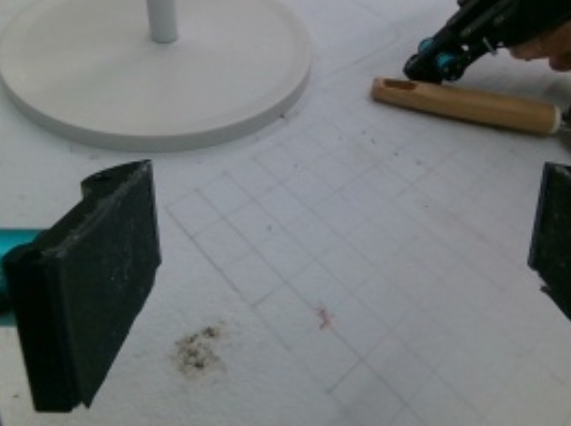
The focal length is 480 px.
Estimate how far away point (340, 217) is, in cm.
25.0
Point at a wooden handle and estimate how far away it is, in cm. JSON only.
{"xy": [528, 114], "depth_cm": 30.7}
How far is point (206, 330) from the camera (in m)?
0.199
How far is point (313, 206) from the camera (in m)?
0.253
